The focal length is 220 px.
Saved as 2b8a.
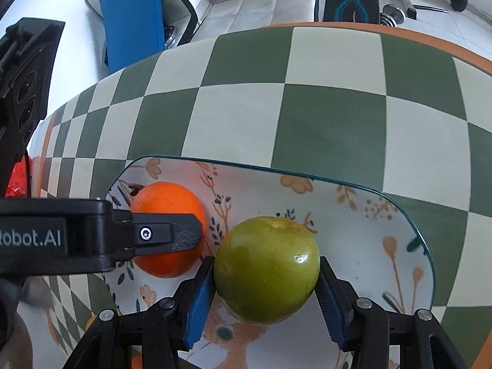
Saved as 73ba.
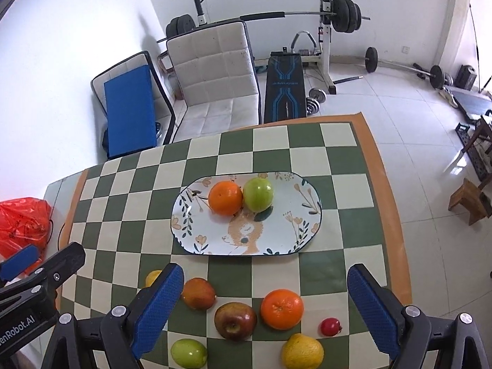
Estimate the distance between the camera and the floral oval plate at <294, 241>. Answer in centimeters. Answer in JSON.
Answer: {"estimate_cm": 34.2}
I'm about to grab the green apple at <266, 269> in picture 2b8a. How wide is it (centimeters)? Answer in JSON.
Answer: {"estimate_cm": 5.1}
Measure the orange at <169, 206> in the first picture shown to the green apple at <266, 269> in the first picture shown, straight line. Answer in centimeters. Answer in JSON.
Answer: {"estimate_cm": 6.8}
